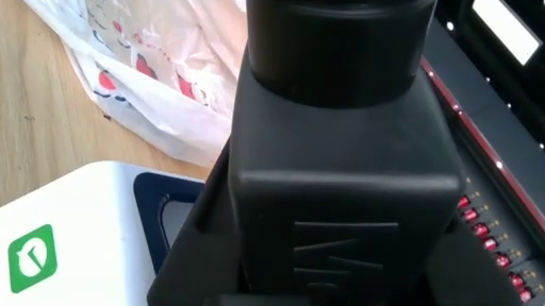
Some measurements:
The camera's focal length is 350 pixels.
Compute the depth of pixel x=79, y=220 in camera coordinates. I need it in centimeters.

11.2

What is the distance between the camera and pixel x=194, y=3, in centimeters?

44.6

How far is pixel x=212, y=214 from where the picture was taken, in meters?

0.084

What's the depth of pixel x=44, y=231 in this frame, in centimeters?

11.4

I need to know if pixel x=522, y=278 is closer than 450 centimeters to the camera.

Yes.

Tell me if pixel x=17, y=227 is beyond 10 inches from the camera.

No.

